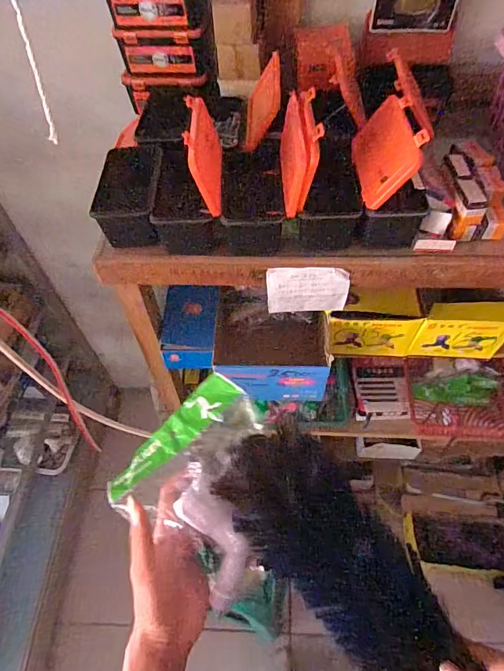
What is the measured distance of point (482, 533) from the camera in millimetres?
1359

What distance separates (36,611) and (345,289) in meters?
1.353

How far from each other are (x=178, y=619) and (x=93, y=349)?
1309mm

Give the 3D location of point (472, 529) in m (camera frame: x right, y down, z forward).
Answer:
(0.698, 0.615, 1.373)

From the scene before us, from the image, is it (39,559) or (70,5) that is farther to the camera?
(39,559)

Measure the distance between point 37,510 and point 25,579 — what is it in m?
0.189

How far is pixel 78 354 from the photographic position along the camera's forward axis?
1.521m

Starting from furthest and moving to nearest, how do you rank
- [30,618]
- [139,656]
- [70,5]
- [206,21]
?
[30,618] > [70,5] > [206,21] > [139,656]

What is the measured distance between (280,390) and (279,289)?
0.621ft

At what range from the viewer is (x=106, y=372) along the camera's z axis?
1670 mm

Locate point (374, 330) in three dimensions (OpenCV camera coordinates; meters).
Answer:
(0.203, -0.009, 0.721)

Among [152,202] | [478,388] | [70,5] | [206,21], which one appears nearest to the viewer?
[152,202]

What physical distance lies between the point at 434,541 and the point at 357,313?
1.063 meters

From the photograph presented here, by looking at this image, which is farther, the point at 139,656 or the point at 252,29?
the point at 252,29

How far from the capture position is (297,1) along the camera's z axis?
0.649 meters

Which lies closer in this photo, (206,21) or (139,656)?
(139,656)

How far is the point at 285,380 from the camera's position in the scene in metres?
0.694

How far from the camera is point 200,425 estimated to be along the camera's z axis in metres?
0.430

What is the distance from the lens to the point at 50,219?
112.7 centimetres

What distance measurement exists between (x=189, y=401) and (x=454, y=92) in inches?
25.45

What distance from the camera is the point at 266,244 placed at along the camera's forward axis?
0.568 metres

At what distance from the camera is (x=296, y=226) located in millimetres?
549

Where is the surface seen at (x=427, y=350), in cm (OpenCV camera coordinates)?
(31.0, 2.6, 76.8)
